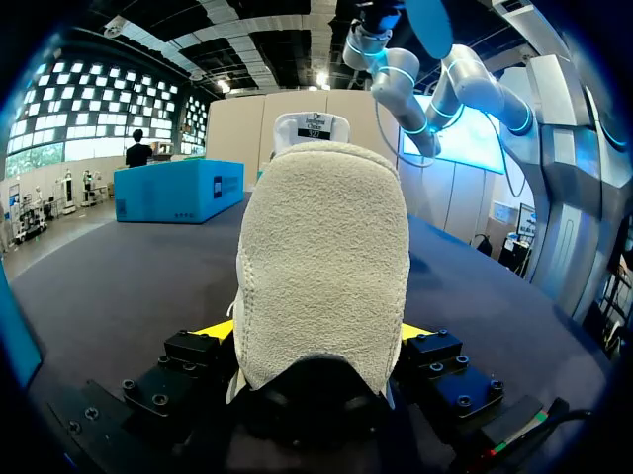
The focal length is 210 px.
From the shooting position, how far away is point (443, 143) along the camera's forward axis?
152.9cm

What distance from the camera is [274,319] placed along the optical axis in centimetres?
7.0

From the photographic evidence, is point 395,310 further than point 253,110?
No

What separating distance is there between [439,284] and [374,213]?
0.225m

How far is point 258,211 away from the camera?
7.3 centimetres

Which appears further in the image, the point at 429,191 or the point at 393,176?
the point at 429,191

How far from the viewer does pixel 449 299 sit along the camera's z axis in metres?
0.201

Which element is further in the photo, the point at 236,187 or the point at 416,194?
the point at 416,194

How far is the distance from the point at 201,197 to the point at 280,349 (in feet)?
1.377

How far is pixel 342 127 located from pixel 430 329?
8.16 inches

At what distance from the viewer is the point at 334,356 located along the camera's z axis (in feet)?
0.216

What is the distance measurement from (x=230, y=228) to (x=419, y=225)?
51.5 centimetres

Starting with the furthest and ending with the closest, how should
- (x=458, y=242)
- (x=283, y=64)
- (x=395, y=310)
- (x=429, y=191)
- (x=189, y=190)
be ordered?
(x=283, y=64) > (x=429, y=191) > (x=458, y=242) > (x=189, y=190) > (x=395, y=310)

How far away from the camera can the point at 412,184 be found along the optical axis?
213.2 cm

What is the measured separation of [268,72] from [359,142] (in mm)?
4122

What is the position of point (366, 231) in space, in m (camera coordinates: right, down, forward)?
(0.018, -0.004, 0.071)

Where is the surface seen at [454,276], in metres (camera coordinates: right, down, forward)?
(0.207, 0.052, 0.257)

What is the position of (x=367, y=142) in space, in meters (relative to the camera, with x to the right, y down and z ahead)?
(0.569, -1.070, 2.020)

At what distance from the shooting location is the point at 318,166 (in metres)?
0.069

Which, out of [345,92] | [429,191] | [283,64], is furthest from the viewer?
[283,64]

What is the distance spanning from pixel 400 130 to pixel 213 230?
2.213 m

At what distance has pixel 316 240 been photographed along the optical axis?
0.070 metres

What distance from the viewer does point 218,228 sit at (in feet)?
1.277
